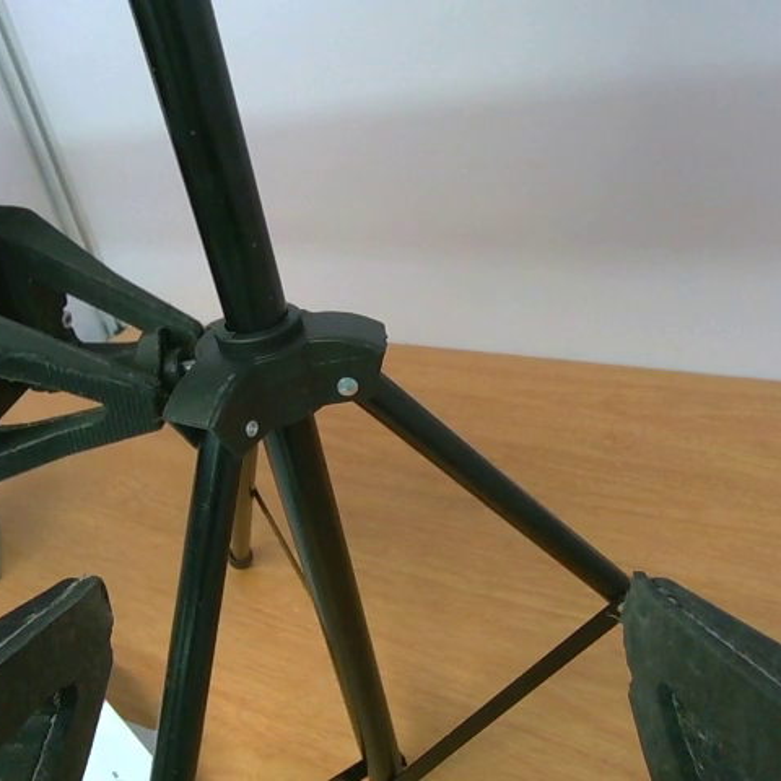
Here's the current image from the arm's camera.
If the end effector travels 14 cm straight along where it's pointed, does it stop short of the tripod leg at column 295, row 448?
No.
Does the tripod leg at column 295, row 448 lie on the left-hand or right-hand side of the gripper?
left
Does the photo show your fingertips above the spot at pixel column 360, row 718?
Yes.
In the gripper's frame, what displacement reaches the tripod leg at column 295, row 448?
Left: 2.3 cm, down: 3.7 cm and forward: 10.7 cm.
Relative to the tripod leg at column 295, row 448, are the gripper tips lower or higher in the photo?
Lower.
